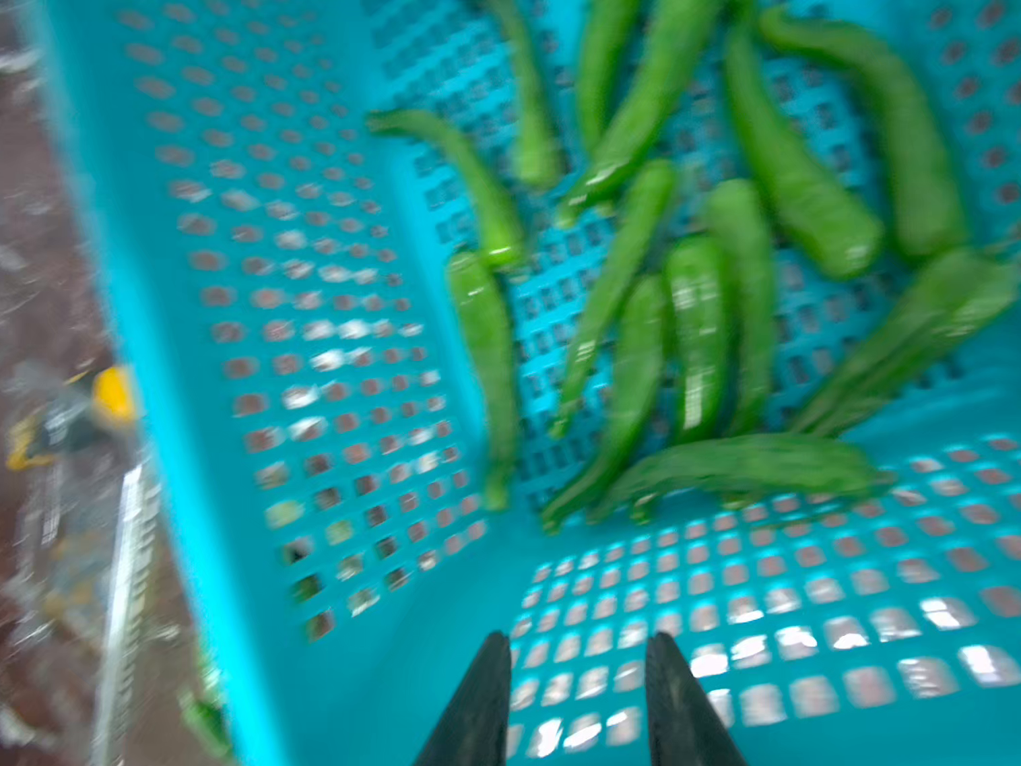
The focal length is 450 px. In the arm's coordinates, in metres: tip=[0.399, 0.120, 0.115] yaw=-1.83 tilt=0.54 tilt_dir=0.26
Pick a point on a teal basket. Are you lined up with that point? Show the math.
Teal basket: pixel (970, 644)
Where the gripper would land: (634, 550)
Gap right in the image ≈ 0.078 m
Gap up in the image ≈ 0.003 m
Image right, in the arm's axes = (cos(yaw), sin(yaw)) = (cos(-1.83), sin(-1.83)) = (-0.256, -0.967)
Image up, in the arm's axes = (-sin(yaw), cos(yaw)) = (0.967, -0.256)
Move = gap right × image right + gap up × image up = 0.078 × (-0.256, -0.967) + 0.003 × (0.967, -0.256) = (-0.017, -0.076) m
Goal = tip + move = (0.399, 0.120) + (-0.017, -0.076) = (0.382, 0.044) m
Distance to move = √((-0.017)² + (-0.076)²) = 0.078 m
Lined up (within 0.02 m)? 0.078 ≥ 0.02, so no
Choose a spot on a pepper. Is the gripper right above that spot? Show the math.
Pepper: pixel (642, 329)
Where the gripper would land: (634, 550)
Gap right in the image ≈ 0.002 m
Gap up in the image ≈ 0.074 m
Image right, in the arm's axes = (cos(yaw), sin(yaw)) = (cos(-1.83), sin(-1.83)) = (-0.256, -0.967)
Image up, in the arm's axes = (-sin(yaw), cos(yaw)) = (0.967, -0.256)
Move = gap right × image right + gap up × image up = 0.002 × (-0.256, -0.967) + 0.074 × (0.967, -0.256) = (0.071, -0.021) m
Goal = tip + move = (0.399, 0.120) + (0.071, -0.021) = (0.470, 0.099) m
Distance to move = √(0.071² + (-0.021)²) = 0.074 m
Lined up (within 0.02 m)? 0.074 ≥ 0.02, so no
